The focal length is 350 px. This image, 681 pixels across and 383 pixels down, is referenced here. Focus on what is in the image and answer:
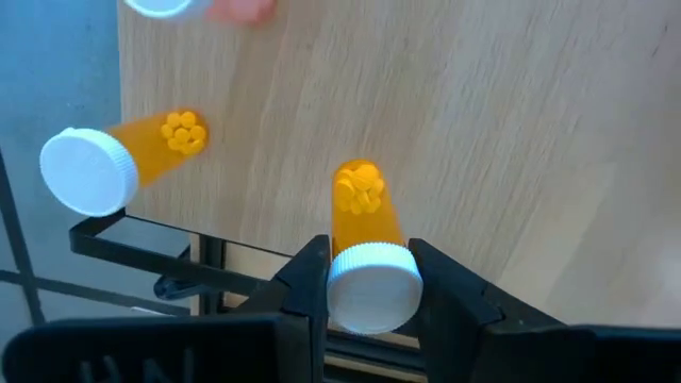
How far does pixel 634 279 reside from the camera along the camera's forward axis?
0.33 metres

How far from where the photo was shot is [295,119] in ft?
0.49

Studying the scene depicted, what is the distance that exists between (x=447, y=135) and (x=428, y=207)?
35mm

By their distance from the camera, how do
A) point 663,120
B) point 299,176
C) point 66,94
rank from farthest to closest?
point 66,94
point 663,120
point 299,176

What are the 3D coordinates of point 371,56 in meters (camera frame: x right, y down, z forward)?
(0.011, -0.054, 0.135)

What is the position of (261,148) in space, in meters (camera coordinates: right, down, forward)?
(-0.037, -0.021, 0.156)

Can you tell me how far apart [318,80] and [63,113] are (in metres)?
1.21

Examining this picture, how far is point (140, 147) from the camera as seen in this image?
120 millimetres

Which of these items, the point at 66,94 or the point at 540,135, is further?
the point at 66,94

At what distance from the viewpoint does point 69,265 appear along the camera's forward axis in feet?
4.26

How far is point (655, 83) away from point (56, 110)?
1.32m

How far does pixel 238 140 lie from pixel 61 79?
3.737 feet

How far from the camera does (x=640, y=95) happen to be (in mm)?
262

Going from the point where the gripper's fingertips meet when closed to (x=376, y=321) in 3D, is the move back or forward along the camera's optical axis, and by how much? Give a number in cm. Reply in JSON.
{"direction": "back", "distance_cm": 2.3}

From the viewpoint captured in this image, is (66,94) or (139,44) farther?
(66,94)

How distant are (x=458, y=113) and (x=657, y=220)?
0.29 metres

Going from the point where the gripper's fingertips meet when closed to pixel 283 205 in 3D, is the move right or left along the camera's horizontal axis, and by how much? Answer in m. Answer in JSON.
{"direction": "left", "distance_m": 0.039}

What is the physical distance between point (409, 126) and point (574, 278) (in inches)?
11.70

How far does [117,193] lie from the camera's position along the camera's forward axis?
0.338 feet

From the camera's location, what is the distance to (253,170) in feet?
0.53

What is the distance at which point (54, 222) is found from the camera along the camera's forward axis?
3.996 feet

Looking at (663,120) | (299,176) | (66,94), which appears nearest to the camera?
(299,176)

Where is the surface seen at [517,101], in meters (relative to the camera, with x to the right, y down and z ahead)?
(0.069, -0.037, 0.136)

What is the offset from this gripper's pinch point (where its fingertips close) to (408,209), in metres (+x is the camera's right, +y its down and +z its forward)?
(0.020, -0.013, 0.051)

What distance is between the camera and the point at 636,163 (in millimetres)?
283

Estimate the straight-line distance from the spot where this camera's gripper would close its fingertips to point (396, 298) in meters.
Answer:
0.03

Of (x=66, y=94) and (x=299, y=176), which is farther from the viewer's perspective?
(x=66, y=94)
